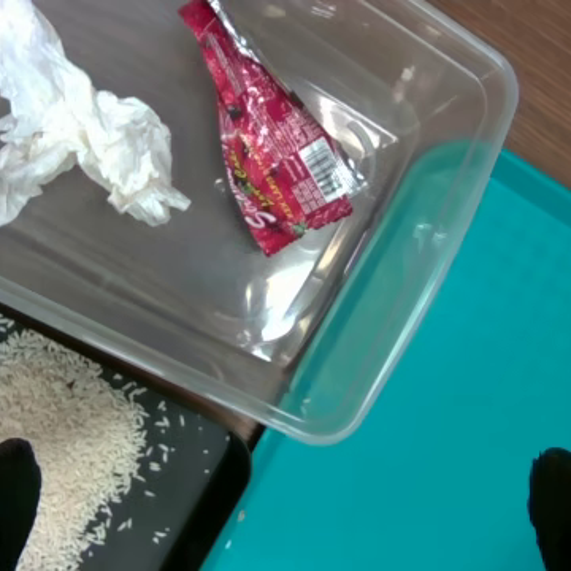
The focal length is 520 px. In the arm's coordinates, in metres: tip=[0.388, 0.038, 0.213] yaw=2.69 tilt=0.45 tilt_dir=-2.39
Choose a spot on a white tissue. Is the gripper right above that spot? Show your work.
White tissue: pixel (72, 124)
Spot straight below the gripper: (222, 328)
Error right in the picture: about -0.075 m
Error up in the picture: about 0.104 m
Picture right, in the arm's axes = (cos(yaw), sin(yaw)) = (cos(2.69), sin(2.69)) = (-0.900, 0.436)
Picture up, in the arm's axes = (-sin(yaw), cos(yaw)) = (-0.436, -0.900)
Move = error right * picture right + error up * picture up = -0.075 * (-0.900, 0.436) + 0.104 * (-0.436, -0.900) = (0.022, -0.126) m
New position = tip + move = (0.388, 0.038) + (0.022, -0.126) = (0.410, -0.088) m
Distance to move = sqrt(0.022^2 + (-0.126)^2) = 0.128 m
Lined up (within 0.02 m)? 0.128 >= 0.02, so no
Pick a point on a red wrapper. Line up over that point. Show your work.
Red wrapper: pixel (291, 175)
Spot straight below the gripper: (222, 328)
Error right in the picture: about 0.035 m
Error up in the picture: about 0.088 m
Picture right, in the arm's axes = (cos(yaw), sin(yaw)) = (cos(2.69), sin(2.69)) = (-0.900, 0.436)
Picture up, in the arm's axes = (-sin(yaw), cos(yaw)) = (-0.436, -0.900)
Move = error right * picture right + error up * picture up = 0.035 * (-0.900, 0.436) + 0.088 * (-0.436, -0.900) = (-0.070, -0.064) m
New position = tip + move = (0.388, 0.038) + (-0.070, -0.064) = (0.318, -0.026) m
Distance to move = sqrt((-0.070)^2 + (-0.064)^2) = 0.095 m
Lined up to begin with (within 0.02 m)? 0.095 >= 0.02, so no
